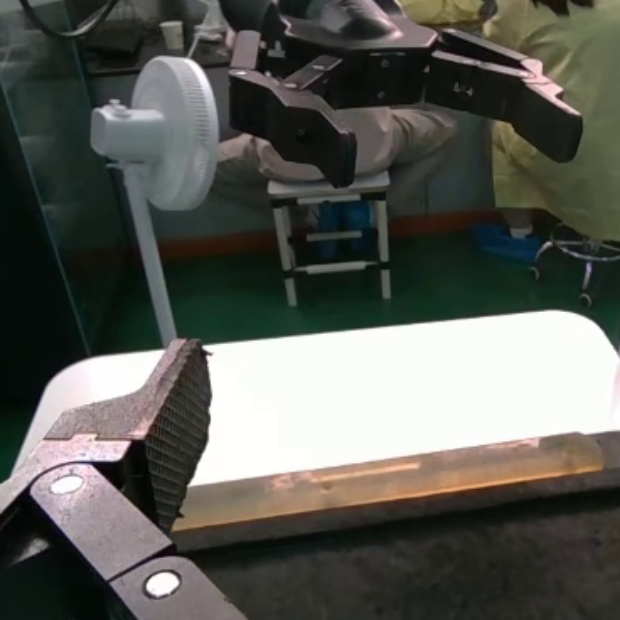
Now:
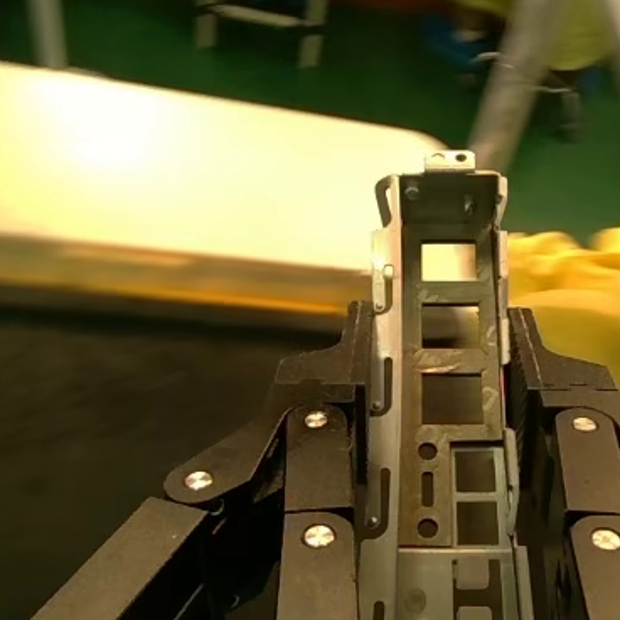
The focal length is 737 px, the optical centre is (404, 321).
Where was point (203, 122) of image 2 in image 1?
[378, 348]
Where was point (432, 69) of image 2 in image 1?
[495, 271]
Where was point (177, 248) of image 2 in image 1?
[404, 456]
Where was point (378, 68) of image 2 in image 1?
[447, 282]
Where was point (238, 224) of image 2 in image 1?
[442, 425]
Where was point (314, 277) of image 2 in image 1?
[530, 451]
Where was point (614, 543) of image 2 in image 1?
on the gripper
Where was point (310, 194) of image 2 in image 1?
[491, 384]
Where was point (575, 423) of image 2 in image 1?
on the gripper
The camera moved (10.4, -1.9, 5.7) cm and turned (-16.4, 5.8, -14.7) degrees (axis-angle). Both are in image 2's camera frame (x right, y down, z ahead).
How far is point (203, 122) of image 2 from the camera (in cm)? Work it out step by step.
Same point in image 1: (378, 348)
Lens distortion: small
Corrected for the turn = (378, 348) rotated by (16.4, -5.8, 14.7) degrees = (323, 117)
Disparity in x = 323 - 203 = 120 px
Pixels from centre = 323 - 404 = -81 px
Depth = (focal length × move right - pixels from centre × move ahead) / disparity = (737 × 10.4 - (-81) × 5.7) / 120 = (7664.8 - (-461.7)) / 120 = 8126.5 / 120 = 67.7 cm
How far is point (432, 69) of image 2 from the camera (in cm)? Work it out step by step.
Same point in image 1: (495, 271)
Lens distortion: small
Corrected for the turn = (495, 271) rotated by (16.4, -5.8, 14.7) degrees = (462, 69)
Disparity in x = 462 - 432 = 30 px
Pixels from centre = 462 - 404 = 58 px
Depth = (focal length × move right - pixels from centre × move ahead) / disparity = (737 × 10.4 - 58 × 5.7) / 30 = (7664.8 - 330.6) / 30 = 7334.2 / 30 = 244.5 cm
